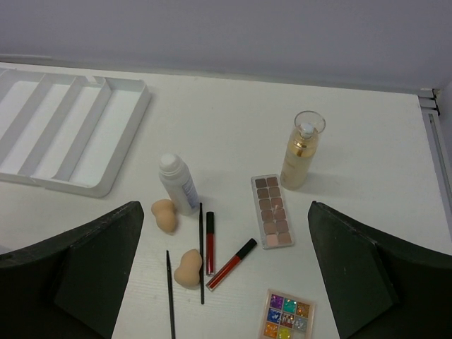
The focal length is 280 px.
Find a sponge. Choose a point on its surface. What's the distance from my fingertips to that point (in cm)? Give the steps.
Where the fingertips would meet: at (223, 207), depth ≈ 14.9 cm
Sponge: at (164, 215), depth ≈ 45.3 cm
Ahead = object depth - fingertip depth = 45.3 - 14.9 = 30.4 cm
Right of the fingertips ≈ -9.6 cm
Down from the fingertips ≈ 5.6 cm
Straight-line distance = √(ahead² + right² + down²) = √(30.4² + (-9.6)² + 5.6²) = 32.4 cm
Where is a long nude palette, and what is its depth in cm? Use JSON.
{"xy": [273, 210], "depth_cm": 47.5}
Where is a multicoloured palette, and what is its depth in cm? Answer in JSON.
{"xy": [286, 313], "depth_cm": 39.4}
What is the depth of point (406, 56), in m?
0.556
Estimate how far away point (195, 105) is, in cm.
60.8
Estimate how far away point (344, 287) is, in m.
0.104
